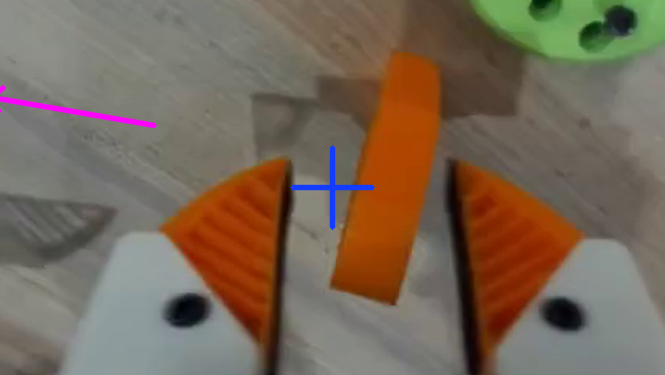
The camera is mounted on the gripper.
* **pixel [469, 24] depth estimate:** 20.4 centimeters
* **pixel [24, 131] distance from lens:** 25.9 centimeters
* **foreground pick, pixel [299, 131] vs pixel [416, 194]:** pixel [416, 194]
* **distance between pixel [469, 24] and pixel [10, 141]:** 20.3 centimeters
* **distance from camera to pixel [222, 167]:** 25.5 centimeters
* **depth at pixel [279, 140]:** 24.3 centimeters
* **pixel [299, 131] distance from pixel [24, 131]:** 12.2 centimeters
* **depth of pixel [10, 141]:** 26.3 centimeters
